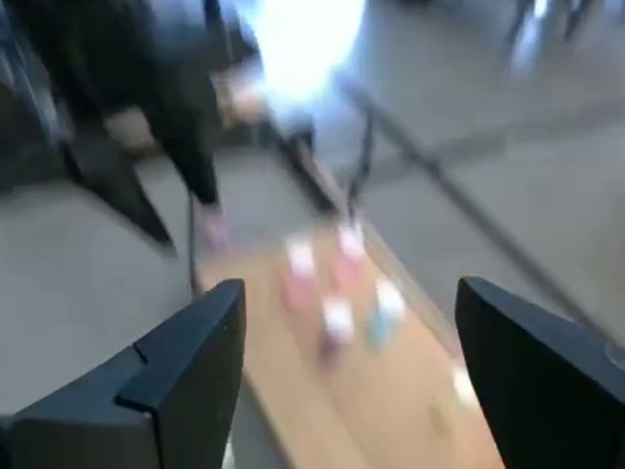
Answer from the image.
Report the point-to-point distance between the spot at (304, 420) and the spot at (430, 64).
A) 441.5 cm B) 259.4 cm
B)
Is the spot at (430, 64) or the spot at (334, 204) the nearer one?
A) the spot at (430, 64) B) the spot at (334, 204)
B)
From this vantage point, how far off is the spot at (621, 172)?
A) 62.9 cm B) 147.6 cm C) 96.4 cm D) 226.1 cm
D)
